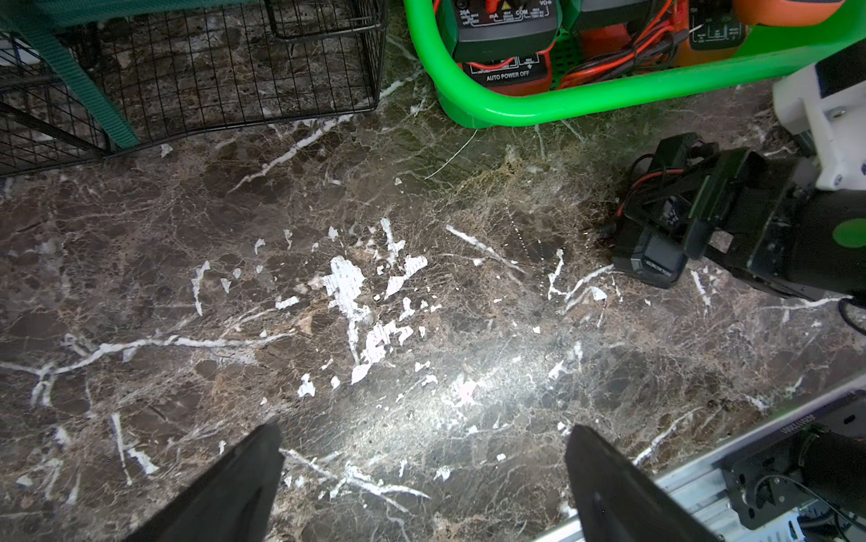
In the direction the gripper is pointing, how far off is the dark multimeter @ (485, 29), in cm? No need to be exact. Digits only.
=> 17
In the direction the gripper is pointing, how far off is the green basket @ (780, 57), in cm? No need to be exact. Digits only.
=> 19
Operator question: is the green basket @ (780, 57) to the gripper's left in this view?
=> No
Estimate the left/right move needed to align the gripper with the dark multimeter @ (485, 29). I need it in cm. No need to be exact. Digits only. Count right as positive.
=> 4
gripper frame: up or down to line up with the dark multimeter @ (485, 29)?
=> up
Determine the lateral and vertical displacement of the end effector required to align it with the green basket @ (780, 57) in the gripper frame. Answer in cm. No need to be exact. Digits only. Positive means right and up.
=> [25, 12]
